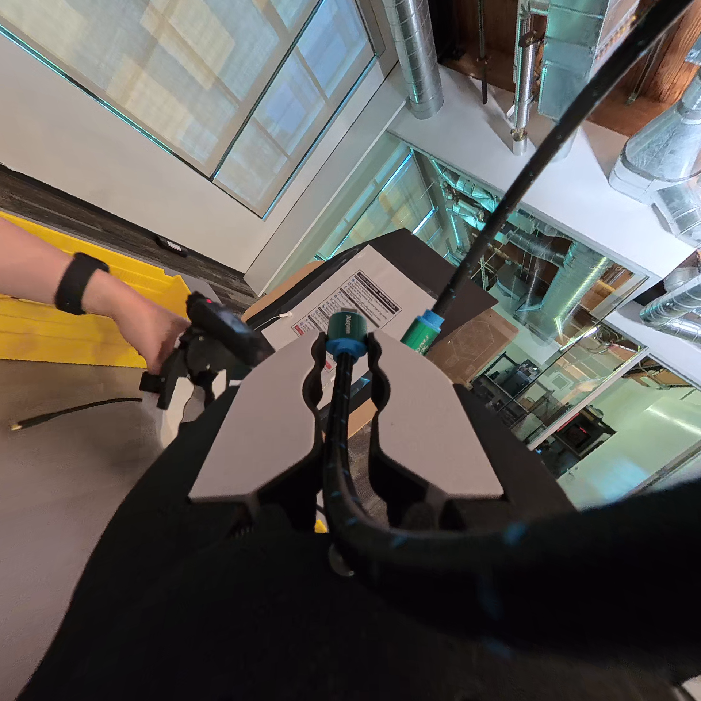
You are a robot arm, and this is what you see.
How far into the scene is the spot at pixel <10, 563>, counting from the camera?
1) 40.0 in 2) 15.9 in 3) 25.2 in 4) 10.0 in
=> 4
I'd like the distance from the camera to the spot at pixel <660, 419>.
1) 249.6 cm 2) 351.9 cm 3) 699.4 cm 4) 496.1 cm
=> 2
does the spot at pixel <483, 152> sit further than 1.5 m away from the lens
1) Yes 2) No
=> 1
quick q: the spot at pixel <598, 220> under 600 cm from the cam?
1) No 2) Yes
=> 2
